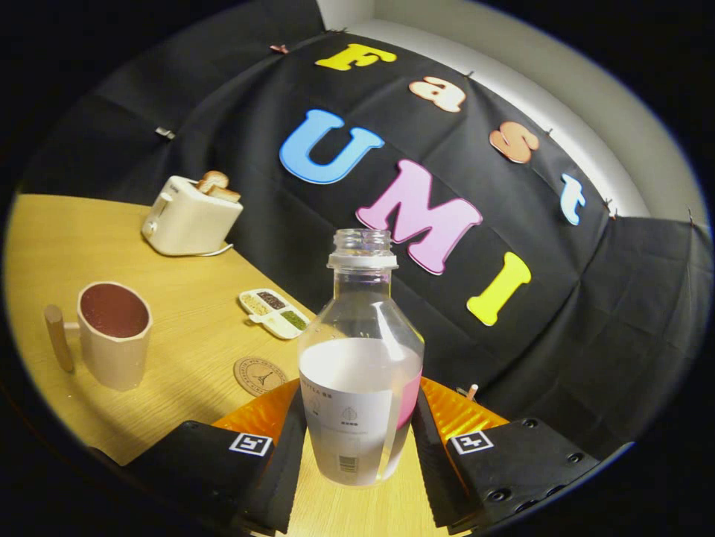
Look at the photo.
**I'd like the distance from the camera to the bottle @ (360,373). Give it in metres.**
0.087

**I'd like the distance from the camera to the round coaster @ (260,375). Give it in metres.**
0.283

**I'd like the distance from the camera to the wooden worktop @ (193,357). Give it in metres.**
0.250

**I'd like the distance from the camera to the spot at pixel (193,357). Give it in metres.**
0.250

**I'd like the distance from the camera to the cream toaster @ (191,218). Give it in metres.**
0.412

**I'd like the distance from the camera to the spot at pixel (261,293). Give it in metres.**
0.487

